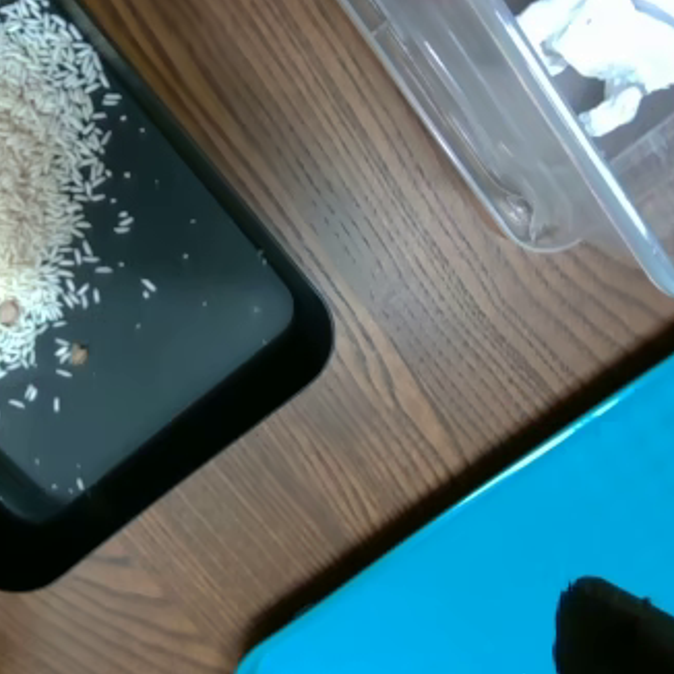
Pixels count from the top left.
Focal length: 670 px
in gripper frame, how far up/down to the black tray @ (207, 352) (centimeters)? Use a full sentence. For the arm to point straight at the black tray @ (207, 352), its up/down shift in the gripper's frame is 5 cm down.
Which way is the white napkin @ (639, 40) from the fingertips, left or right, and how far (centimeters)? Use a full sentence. The lateral move that lines the hand up with the white napkin @ (639, 40) is 14 cm to the right.
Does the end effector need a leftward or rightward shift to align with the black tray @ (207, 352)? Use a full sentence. For alignment with the black tray @ (207, 352), the direction of travel is left.
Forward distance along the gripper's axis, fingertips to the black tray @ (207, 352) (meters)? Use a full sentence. The forward offset of the black tray @ (207, 352) from the gripper's fingertips along the approach axis is 0.20 m.
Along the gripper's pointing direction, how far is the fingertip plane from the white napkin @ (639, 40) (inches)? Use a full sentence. Depth-wise, along the approach, the white napkin @ (639, 40) lies in front of the fingers by 7 in.
